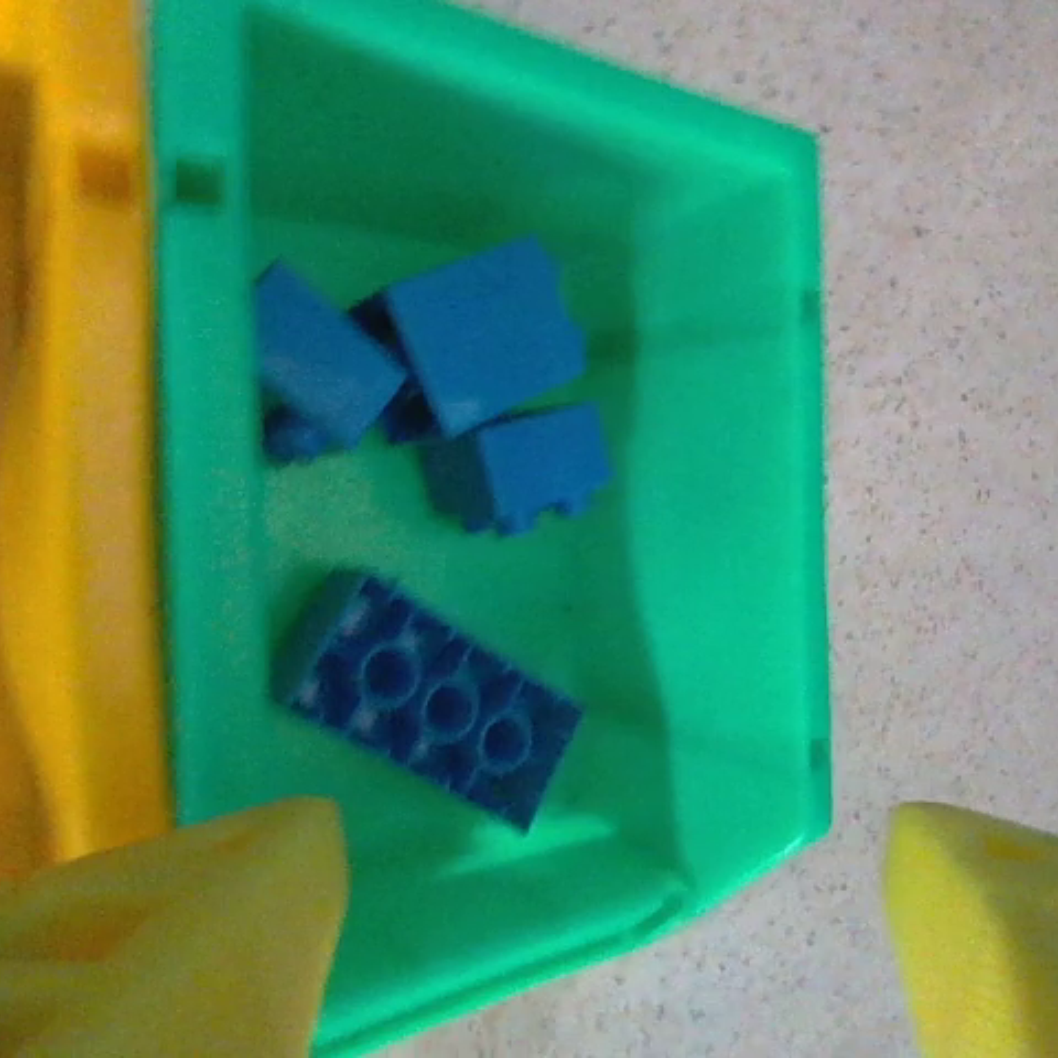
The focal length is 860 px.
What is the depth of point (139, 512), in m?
0.10
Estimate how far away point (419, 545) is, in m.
0.20
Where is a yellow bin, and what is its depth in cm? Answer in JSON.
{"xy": [38, 131], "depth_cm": 10.1}
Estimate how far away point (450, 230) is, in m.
0.19
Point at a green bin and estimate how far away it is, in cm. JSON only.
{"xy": [366, 142], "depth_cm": 14.5}
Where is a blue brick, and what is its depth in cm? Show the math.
Position in the image: (371, 666)
Edge pixels: (298, 624), (558, 760)
Apparent size = √((558 - 298)² + (760 - 624)²) = 293 px
Real size ≈ 6.6 cm
Distance = focal length × real size / apparent size = 860 × 6.6 / 293 = 19.4 cm
